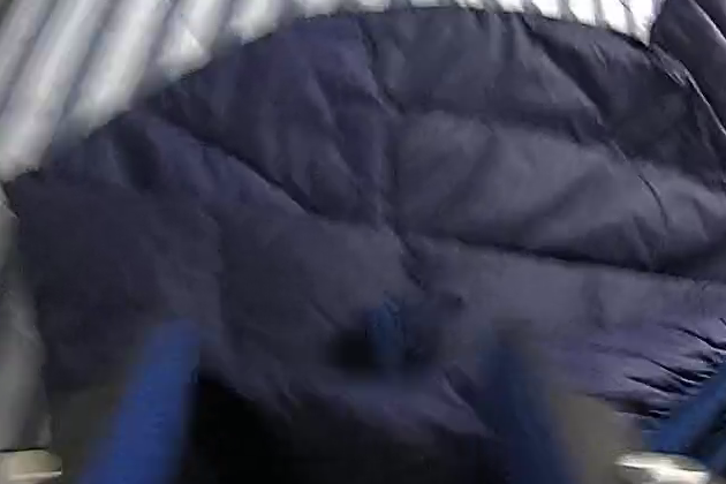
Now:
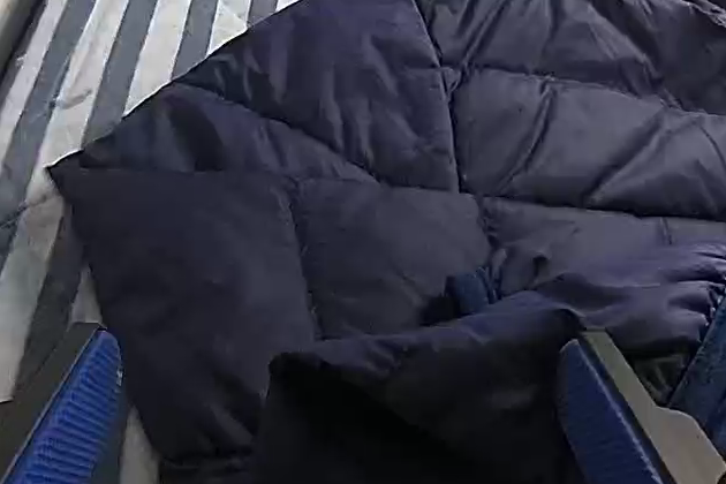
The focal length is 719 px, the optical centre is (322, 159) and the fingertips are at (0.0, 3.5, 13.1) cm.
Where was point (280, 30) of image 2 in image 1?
[232, 59]
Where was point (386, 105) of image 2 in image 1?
[322, 137]
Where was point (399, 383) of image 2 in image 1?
[290, 406]
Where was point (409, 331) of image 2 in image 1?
[317, 358]
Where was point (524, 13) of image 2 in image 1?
[476, 57]
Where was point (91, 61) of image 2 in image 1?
[44, 72]
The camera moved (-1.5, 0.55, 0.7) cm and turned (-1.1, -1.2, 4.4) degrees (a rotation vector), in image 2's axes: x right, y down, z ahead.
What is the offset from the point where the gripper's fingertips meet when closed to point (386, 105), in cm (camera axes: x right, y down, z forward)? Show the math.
Match in image 1: (322, 137)
Lens distortion: small
Without the rotation = (322, 137) rotated by (1.1, 1.2, -4.4) degrees = (335, 123)
Shift in x = 335 − 386 = -51 px
Pixels from centre = 335 − 322 = 13 px
Depth = (focal length × move right − pixels from centre × move ahead) ÷ shift = (719 × (-1.5) − 13 × 0.7) ÷ (-51) = (-1078.5 − 9.1) ÷ (-51) = -1087.6 ÷ (-51) = 21.3 cm
Right of the camera = (x − centre x) × depth ÷ focal length = (386 − 322) × 21.3 ÷ 719 = 1.9 cm
Down from the camera = (y − centre y) × depth ÷ focal length = (105 − 159) × 21.3 ÷ 719 = -1.6 cm
Offset = (right, down, depth) − fingertips = (1.9, -1.6, 21.3) − (0.0, 3.5, 13.1) = (1.9, -5.1, 8.2) cm
Is that point where the fingertips would close? no
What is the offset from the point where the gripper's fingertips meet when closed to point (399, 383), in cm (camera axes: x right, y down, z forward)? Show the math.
Match in image 1: (290, 406)
Lens distortion: small
Without the rotation = (290, 406) rotated by (1.1, 1.2, -4.4) degrees = (324, 392)
Shift in x = 324 − 399 = -75 px
Pixels from centre = 324 − 322 = 2 px
Depth = (focal length × move right − pixels from centre × move ahead) ÷ shift = (719 × (-1.5) − 2 × 0.7) ÷ (-75) = (-1078.5 − 1.4) ÷ (-75) = -1079.9 ÷ (-75) = 14.4 cm
Right of the camera ≈ 1.6 cm
Down from the camera ≈ 4.7 cm
Offset = (right, down, depth) − fingertips = (1.6, 4.7, 14.4) − (0.0, 3.5, 13.1) = (1.6, 1.2, 1.3) cm
Is that point where the fingertips would close? maybe
